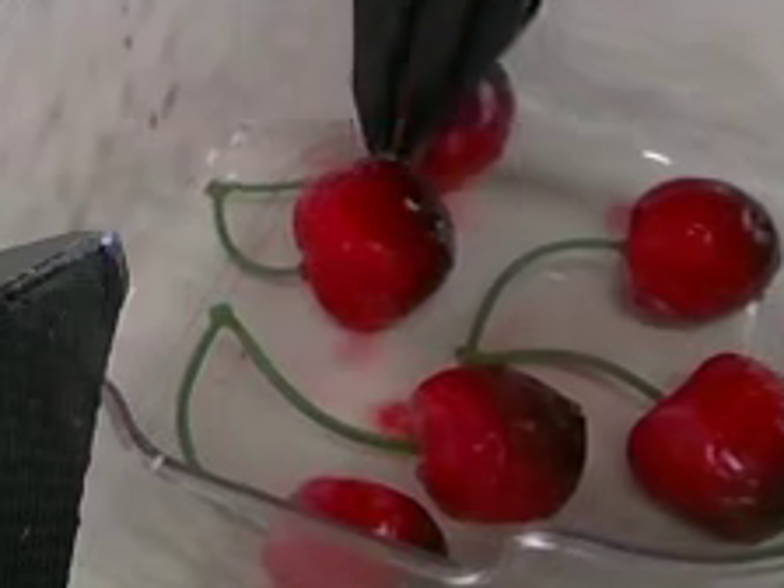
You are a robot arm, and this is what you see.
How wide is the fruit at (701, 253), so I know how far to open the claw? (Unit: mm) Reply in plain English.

The width across the fruit at (701, 253) works out to 29 mm.

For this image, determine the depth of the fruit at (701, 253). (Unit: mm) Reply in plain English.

The fruit at (701, 253) sits 260 mm from the camera.

